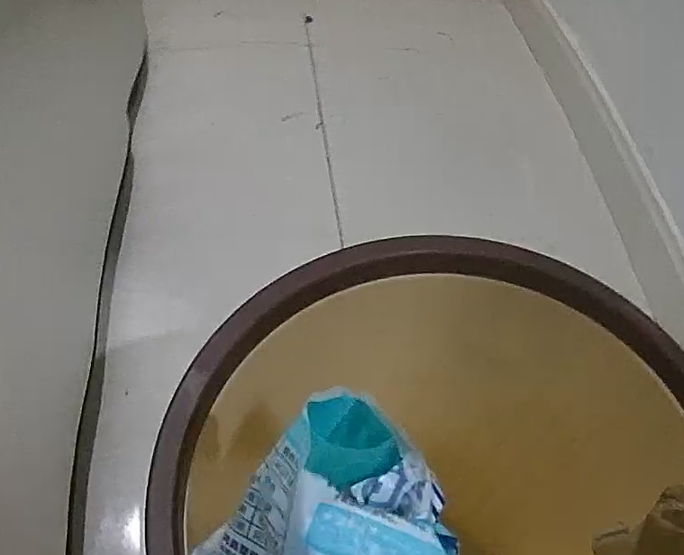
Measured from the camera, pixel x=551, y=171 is seventy-three centimetres away.
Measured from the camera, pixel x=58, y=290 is forty-three centimetres away.
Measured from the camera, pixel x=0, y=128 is thirty-three centimetres away.
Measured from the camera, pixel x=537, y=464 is thirty-five centimetres away.
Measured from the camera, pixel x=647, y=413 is twenty-nine centimetres away.
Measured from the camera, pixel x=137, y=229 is sixty-one centimetres away.
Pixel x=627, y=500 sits thirty centimetres from the camera.
